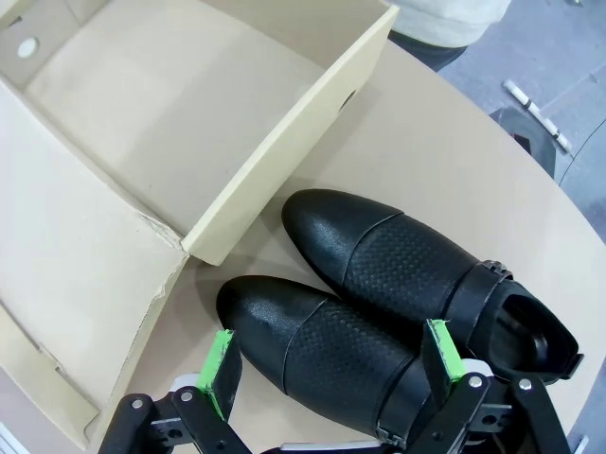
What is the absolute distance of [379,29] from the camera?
190 mm

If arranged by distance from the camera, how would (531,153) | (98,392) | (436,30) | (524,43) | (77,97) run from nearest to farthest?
1. (98,392)
2. (77,97)
3. (436,30)
4. (531,153)
5. (524,43)

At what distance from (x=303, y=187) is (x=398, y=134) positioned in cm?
10.7

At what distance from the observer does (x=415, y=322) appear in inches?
8.54

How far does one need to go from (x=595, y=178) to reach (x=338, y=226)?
1.920m

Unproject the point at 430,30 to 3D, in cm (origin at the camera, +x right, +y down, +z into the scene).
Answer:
(19.7, -31.5, 43.4)

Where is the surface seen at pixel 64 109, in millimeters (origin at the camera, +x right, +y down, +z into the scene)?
(-248, -133, 282)

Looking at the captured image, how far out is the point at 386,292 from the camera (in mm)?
228

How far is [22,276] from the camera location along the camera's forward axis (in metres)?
0.252

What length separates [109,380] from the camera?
25.2 cm

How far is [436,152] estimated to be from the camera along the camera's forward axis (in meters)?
0.310

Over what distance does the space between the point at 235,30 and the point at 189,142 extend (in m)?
0.135

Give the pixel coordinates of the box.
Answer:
(284, 143)

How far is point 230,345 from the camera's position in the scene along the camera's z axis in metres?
0.136

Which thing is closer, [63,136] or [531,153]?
[63,136]

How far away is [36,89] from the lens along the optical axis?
28.2 cm

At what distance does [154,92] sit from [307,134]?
0.171 m

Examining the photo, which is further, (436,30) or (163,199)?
(436,30)
